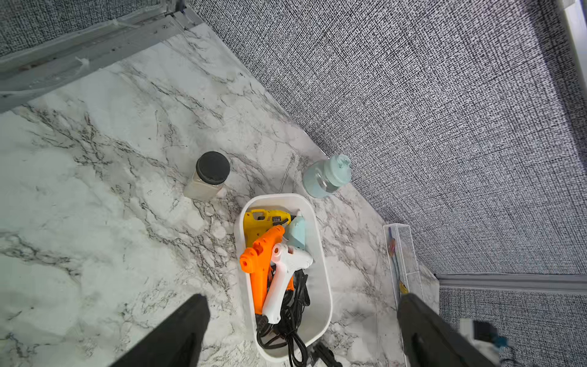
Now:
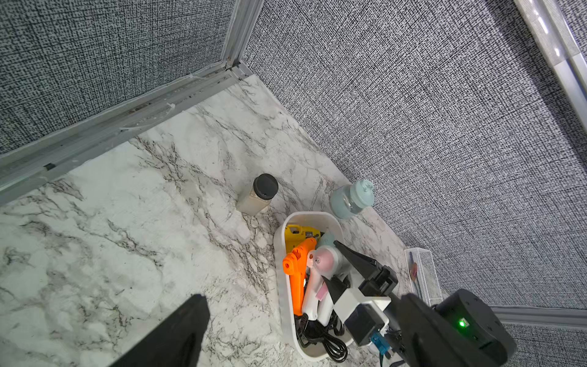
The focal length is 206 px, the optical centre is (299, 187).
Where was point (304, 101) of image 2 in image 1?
[270, 60]
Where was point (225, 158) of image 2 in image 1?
[166, 132]
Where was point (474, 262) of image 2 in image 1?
[450, 235]
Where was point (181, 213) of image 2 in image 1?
[105, 205]
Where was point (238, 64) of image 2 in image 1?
[182, 9]
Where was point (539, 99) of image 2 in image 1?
[539, 55]
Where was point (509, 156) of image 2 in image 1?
[497, 125]
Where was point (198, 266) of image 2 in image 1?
[134, 268]
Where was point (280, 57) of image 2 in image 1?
[236, 0]
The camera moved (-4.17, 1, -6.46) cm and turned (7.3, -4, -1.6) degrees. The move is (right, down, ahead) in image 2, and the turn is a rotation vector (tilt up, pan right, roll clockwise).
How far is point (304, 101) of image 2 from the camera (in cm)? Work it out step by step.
In image 1: (270, 60)
Lens distortion: small, but non-square pixels can throw off triangulation
Depth ≈ 59.5 cm
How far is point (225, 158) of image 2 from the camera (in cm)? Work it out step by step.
In image 1: (166, 132)
Lens distortion: small
Without the rotation = (166, 132) rotated by (-7.3, 4, 1.6) degrees = (190, 158)
Parallax in x = 190 − 225 = -35 px
Pixels from centre = 190 − 299 = -109 px
Depth = (focal length × move right − pixels from centre × move ahead) ÷ parallax = (206 × (-4.17) − (-109) × (-6.46)) ÷ (-35) = (-859.02 − 704.14) ÷ (-35) = -1563.16 ÷ (-35) = 44.7 cm
